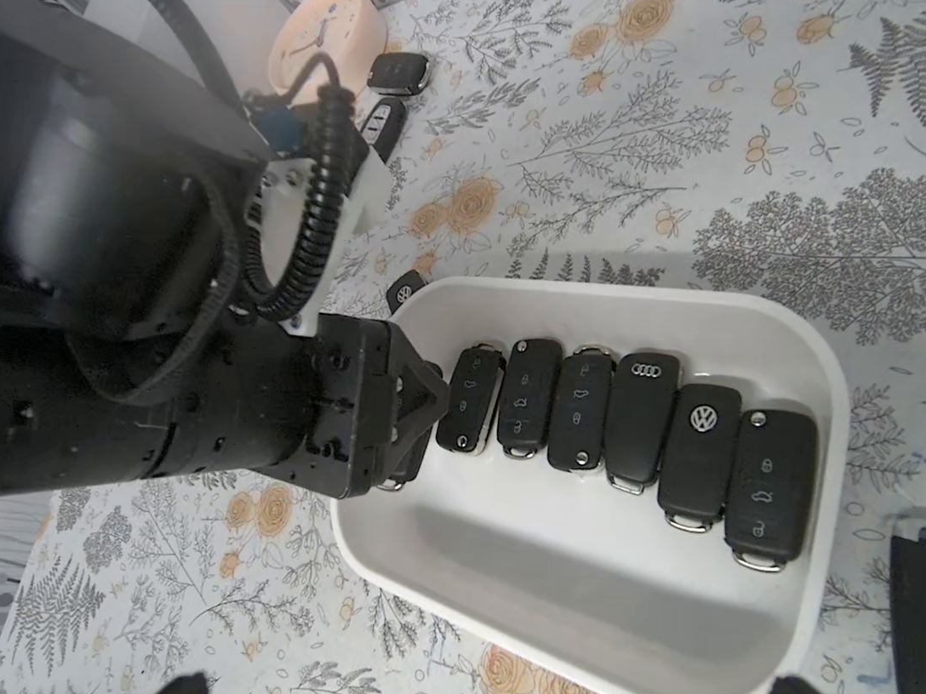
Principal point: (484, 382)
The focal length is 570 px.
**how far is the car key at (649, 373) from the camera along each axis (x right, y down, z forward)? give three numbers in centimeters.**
(8.7, -0.5, 30.0)

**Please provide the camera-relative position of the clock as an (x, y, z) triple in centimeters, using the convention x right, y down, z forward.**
(-14.4, -32.9, 56.1)

